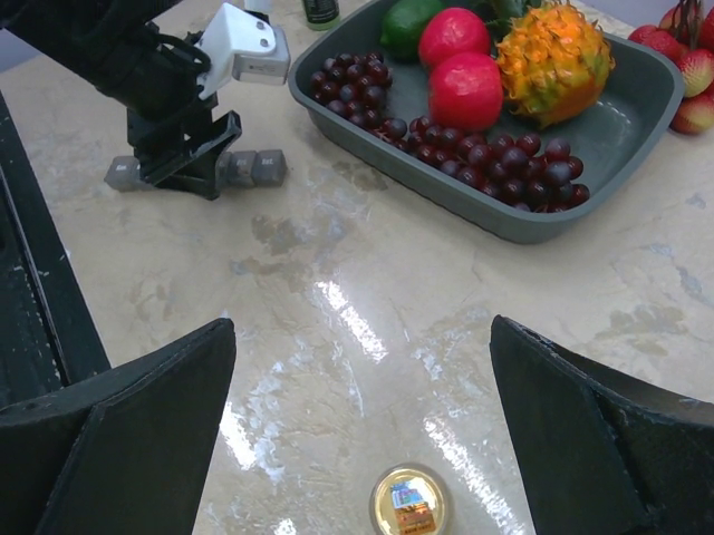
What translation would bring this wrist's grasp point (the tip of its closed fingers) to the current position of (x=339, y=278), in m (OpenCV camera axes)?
(-0.023, -0.014, 0.258)

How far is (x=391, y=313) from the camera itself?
0.38 meters

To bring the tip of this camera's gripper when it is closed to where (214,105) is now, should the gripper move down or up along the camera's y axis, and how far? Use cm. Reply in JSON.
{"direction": "up", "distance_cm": 15.1}

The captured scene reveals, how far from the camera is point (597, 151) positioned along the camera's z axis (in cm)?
44.2

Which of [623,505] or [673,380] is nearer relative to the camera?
[623,505]

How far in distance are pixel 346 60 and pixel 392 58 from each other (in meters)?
0.09

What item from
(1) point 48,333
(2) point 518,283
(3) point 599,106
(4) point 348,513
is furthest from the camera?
(3) point 599,106

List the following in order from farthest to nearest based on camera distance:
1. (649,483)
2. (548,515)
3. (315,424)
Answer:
1. (315,424)
2. (548,515)
3. (649,483)

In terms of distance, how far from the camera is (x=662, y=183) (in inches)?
16.50

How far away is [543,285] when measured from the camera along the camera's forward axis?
0.38 metres

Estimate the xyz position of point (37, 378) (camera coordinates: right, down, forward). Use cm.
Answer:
(-29.3, 9.3, 38.7)

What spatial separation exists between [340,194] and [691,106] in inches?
13.92

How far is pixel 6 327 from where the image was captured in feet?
1.37

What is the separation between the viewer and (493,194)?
37.5 cm

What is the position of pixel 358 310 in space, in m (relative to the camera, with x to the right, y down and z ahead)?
(-0.006, 0.032, 0.389)

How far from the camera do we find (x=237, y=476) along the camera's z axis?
1.088 ft

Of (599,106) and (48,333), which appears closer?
(48,333)

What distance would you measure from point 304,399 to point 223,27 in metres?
0.29

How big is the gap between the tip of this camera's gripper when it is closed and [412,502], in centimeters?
12.8

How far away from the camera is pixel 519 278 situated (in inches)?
15.23

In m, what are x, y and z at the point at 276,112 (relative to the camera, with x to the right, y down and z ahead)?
(-0.110, -0.198, 0.534)

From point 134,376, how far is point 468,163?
360mm

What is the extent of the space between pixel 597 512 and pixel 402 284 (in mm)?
319

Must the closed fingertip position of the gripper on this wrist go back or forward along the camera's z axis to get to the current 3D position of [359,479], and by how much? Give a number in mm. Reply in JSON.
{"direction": "forward", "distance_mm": 171}

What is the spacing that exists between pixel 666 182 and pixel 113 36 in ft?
1.58

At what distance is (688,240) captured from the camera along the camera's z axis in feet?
1.27

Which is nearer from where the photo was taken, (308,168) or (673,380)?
(673,380)
